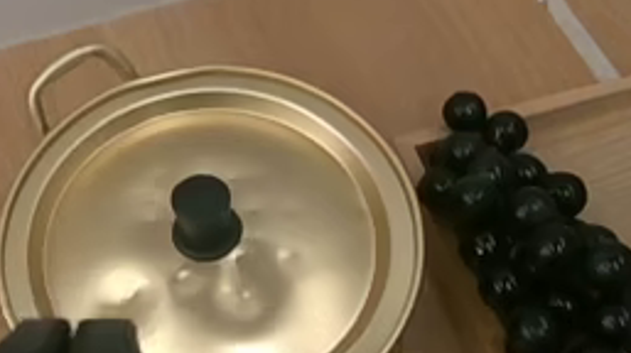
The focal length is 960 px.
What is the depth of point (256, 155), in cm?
38.5
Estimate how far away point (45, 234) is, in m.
0.380
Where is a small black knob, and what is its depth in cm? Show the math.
Location: (205, 212)
Edges: (204, 174), (209, 260)
Size in pixels = √((209 − 204)² + (260 − 174)²) = 86 px
Actual size ≈ 3.3 cm
Depth = focal length × actual size / size in pixels = 960 × 3.3 / 86 = 36.8 cm
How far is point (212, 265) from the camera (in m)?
0.356
